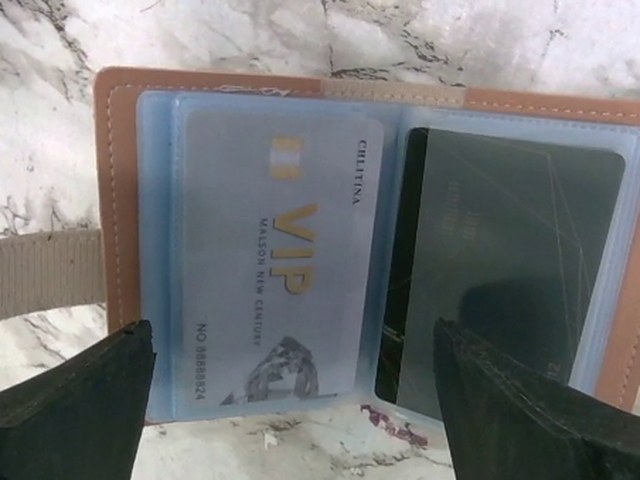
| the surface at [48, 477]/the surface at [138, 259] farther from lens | The surface at [138, 259]. |
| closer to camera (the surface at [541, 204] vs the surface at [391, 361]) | The surface at [541, 204]. |
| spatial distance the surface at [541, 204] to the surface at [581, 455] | 8.6 cm. |
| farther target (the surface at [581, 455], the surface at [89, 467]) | The surface at [89, 467]. |
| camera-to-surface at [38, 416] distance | 8.5 cm. |
